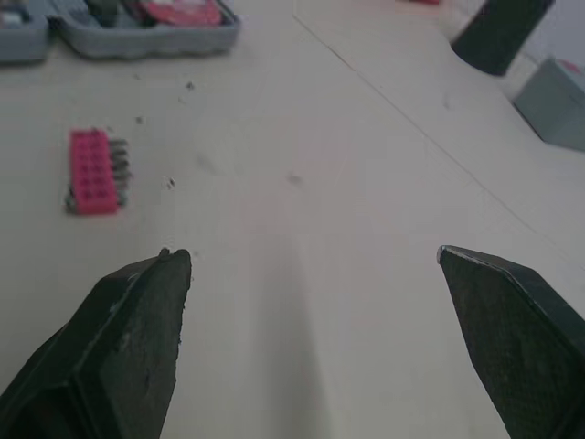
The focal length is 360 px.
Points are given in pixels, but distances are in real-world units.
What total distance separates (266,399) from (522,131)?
41.7 cm

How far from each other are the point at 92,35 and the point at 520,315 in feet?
0.88

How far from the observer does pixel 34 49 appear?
0.21 meters

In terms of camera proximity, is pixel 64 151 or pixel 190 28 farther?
pixel 190 28

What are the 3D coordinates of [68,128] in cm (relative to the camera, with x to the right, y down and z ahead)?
(-12.4, -5.1, 19.7)

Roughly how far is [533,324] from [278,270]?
13.2cm

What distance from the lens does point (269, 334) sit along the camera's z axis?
16.3 cm

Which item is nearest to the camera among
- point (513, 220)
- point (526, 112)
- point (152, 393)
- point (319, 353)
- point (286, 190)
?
point (152, 393)

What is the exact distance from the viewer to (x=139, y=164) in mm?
197

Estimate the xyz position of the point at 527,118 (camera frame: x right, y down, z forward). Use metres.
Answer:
(0.276, -0.120, 0.414)

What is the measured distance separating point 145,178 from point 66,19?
123 millimetres

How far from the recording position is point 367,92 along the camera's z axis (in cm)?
33.8

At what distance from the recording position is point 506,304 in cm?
7.0

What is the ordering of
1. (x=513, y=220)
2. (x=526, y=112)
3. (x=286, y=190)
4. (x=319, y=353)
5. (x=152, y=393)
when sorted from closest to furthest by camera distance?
(x=152, y=393) < (x=319, y=353) < (x=286, y=190) < (x=513, y=220) < (x=526, y=112)

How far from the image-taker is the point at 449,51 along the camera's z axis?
1.556 feet

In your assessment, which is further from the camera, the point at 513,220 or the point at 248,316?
the point at 513,220

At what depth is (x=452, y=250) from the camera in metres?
0.10

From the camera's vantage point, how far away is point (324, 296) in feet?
0.60

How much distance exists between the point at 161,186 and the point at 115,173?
2.3 centimetres

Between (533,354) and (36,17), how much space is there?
11.18 inches

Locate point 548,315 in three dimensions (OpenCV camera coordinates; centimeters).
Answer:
(4.4, 1.6, 6.1)

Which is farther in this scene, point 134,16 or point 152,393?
point 134,16

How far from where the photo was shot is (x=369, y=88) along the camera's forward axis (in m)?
0.34
